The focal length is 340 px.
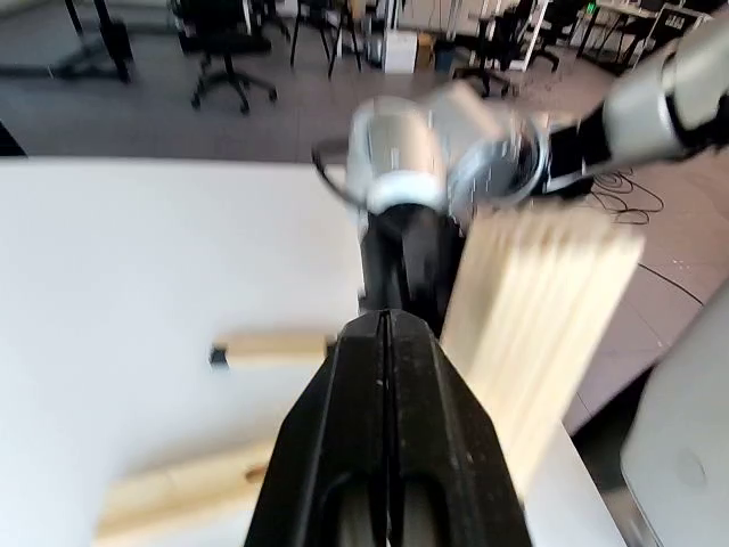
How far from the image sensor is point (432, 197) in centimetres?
22.4

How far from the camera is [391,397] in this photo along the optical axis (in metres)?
0.062

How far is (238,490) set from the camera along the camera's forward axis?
24.0cm

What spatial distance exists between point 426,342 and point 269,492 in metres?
0.039

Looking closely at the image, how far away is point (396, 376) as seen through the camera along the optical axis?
6.5 centimetres

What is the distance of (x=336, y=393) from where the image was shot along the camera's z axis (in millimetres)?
62

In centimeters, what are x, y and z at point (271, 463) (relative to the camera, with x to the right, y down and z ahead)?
(-1.7, 2.7, 5.6)

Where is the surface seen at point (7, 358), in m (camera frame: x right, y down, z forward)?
(-0.352, 0.058, 0.325)

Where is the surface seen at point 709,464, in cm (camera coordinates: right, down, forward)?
(17.9, 9.0, 18.3)

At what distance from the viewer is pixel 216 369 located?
0.333 meters

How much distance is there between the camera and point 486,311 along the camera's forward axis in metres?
0.113

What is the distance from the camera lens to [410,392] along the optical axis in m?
0.061

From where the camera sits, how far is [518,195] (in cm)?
31.3
